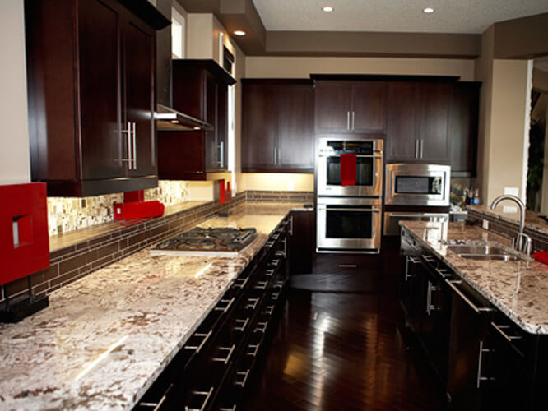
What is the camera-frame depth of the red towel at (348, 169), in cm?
497.3
